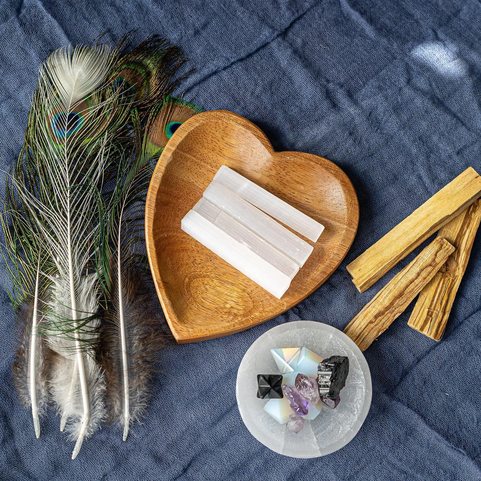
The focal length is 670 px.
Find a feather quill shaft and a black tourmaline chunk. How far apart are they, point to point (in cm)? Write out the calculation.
Feather quill shaft: at (32, 354), depth ≈ 47.7 cm
Black tourmaline chunk: at (332, 375), depth ≈ 45.5 cm
Difference in the image plane ≈ 21.1 cm
Depth difference = 47.7 − 45.5 = 2.2 cm
Distance = √(difference in the image plane² + depth difference²) = √(21.1² + 2.2²) = 21.2 cm
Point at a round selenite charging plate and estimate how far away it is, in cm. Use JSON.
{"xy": [328, 418], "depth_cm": 47.8}
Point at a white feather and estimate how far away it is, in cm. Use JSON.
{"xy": [72, 222], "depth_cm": 49.1}
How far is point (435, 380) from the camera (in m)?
0.508
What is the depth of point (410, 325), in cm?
50.6
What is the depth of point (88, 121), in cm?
50.6
